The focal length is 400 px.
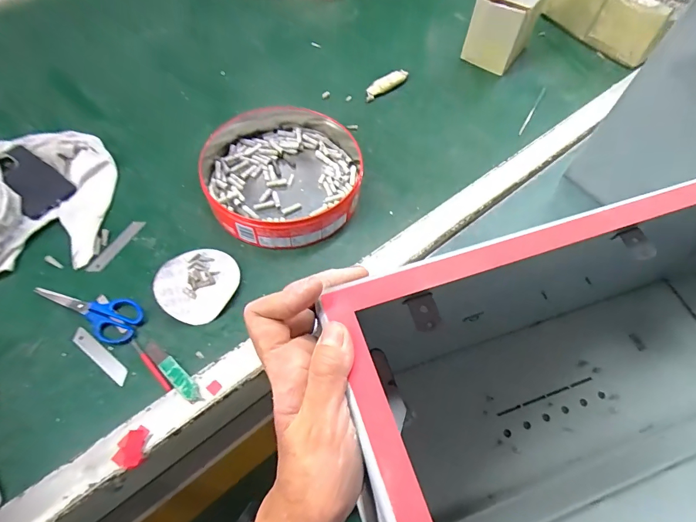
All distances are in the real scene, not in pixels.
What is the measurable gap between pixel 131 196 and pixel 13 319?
0.236 m

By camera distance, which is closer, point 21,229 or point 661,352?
point 661,352

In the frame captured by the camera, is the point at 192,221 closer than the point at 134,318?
No

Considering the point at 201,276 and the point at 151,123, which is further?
the point at 151,123

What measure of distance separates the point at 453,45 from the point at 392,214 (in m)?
0.473

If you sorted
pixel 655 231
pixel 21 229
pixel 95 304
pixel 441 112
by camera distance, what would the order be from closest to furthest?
pixel 655 231 → pixel 95 304 → pixel 21 229 → pixel 441 112

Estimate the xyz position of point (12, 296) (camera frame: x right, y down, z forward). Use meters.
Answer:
(-0.452, 0.048, 0.533)

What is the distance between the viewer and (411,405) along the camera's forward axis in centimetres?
49.6

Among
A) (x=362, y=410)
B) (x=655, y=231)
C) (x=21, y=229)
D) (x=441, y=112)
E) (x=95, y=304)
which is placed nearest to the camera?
(x=362, y=410)

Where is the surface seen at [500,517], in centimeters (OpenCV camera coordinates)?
(16.6, 27.8, 43.0)

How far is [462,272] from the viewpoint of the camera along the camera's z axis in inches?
9.39

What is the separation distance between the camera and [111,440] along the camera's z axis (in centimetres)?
45.2

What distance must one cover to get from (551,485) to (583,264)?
0.900 ft

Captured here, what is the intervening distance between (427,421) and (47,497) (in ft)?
1.409

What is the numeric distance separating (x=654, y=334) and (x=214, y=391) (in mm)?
593

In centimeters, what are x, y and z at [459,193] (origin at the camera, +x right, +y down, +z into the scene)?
(18.2, -11.0, 64.9)

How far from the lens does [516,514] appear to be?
17.06 inches

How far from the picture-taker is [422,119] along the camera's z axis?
2.414 ft

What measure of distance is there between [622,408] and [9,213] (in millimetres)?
868

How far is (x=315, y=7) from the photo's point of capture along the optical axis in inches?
36.57

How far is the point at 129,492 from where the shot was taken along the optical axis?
486 millimetres

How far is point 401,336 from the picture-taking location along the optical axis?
504 millimetres

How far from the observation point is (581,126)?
2.374 feet
